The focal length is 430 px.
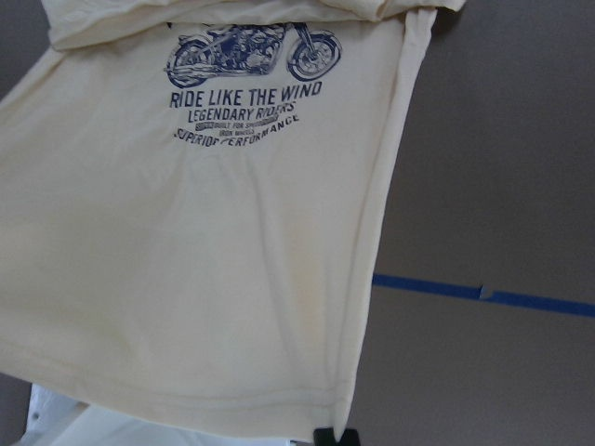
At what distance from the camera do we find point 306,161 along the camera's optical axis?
1.138 feet

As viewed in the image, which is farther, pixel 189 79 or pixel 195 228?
pixel 189 79

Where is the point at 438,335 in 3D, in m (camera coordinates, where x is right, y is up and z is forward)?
(0.115, -0.094, 0.353)

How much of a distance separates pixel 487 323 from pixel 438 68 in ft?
0.71

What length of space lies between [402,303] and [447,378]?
6.9cm

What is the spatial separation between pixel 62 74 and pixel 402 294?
0.41 meters

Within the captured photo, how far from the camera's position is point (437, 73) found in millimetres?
369

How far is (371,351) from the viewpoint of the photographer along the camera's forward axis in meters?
0.37

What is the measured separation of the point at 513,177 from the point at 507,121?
4.8 centimetres

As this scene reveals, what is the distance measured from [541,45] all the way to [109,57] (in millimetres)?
406

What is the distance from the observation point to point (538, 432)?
0.33m

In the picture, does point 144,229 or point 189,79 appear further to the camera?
point 189,79

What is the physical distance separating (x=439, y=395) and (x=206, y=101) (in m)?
0.32

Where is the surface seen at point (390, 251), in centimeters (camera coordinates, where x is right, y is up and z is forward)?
(7.8, -2.5, 36.6)

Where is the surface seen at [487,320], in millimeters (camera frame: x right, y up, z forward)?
(152, -79, 346)

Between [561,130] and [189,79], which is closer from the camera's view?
[561,130]

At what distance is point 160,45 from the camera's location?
0.43m

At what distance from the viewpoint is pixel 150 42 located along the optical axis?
17.11 inches

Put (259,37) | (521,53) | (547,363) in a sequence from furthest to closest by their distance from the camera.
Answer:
(259,37) → (521,53) → (547,363)

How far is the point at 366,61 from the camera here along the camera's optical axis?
0.37 meters

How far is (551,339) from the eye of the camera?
0.34 meters

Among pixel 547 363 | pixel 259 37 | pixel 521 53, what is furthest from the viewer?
pixel 259 37

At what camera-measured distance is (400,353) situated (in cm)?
36.0
